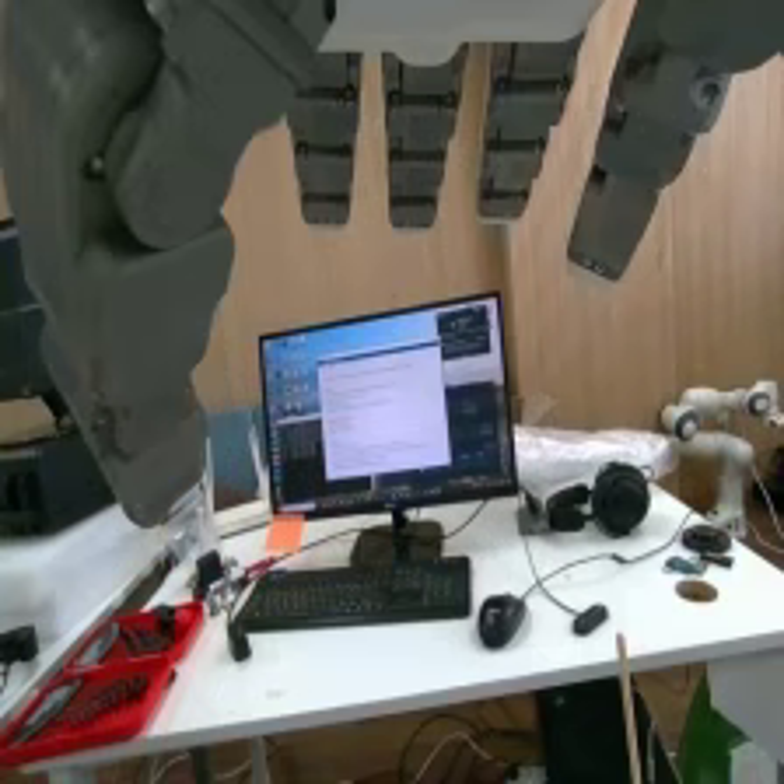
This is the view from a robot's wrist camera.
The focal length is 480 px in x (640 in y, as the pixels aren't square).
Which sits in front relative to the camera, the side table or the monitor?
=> The side table
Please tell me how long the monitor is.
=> 20.7 inches
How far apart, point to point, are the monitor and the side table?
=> 16.8 inches
